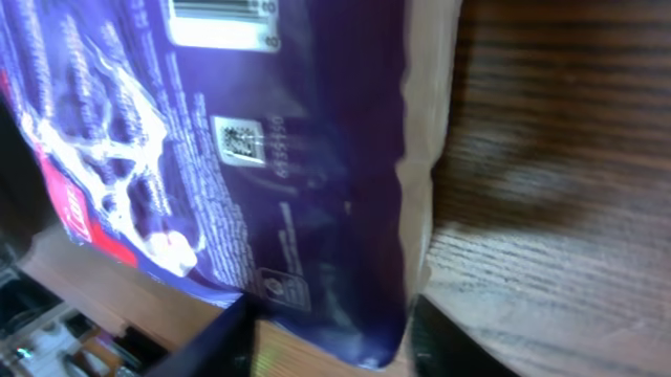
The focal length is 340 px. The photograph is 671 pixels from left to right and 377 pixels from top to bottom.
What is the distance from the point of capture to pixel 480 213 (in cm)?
10.2

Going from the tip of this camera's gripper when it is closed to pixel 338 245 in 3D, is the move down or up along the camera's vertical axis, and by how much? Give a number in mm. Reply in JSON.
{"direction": "up", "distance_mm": 23}

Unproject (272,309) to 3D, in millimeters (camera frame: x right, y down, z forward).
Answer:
(-15, 30, 84)

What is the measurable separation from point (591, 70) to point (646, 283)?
0.192 feet

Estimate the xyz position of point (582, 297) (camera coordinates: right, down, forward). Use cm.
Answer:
(7.3, 3.3, 9.8)

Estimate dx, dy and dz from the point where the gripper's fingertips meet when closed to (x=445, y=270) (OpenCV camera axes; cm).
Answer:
(4.0, -0.6, 2.4)

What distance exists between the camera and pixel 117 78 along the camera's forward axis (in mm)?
76

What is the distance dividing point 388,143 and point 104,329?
0.485 meters

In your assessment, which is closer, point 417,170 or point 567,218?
point 417,170

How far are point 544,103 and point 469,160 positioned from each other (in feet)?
0.077

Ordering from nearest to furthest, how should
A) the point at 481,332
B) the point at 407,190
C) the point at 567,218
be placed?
the point at 407,190
the point at 567,218
the point at 481,332

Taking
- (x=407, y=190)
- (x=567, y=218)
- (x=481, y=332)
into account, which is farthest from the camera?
(x=481, y=332)

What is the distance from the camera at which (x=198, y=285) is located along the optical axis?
93 millimetres

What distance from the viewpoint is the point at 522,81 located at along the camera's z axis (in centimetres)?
8.2

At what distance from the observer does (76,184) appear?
100 millimetres

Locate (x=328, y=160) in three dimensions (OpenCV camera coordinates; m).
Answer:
(-0.001, -0.005, 0.062)

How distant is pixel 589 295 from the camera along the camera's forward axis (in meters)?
0.097

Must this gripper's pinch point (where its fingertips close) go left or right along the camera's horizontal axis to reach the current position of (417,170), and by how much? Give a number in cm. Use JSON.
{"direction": "right", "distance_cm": 1.8}

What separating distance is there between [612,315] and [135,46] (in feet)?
0.460

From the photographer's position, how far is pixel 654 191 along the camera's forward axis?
79 millimetres

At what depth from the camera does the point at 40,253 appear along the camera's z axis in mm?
397

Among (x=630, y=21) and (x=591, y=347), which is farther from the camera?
(x=591, y=347)

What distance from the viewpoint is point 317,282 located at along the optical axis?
75 millimetres

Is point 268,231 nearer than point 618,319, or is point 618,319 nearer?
point 268,231

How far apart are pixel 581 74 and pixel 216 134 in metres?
0.081

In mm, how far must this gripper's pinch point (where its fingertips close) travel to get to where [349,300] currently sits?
23

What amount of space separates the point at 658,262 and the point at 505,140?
0.157 ft
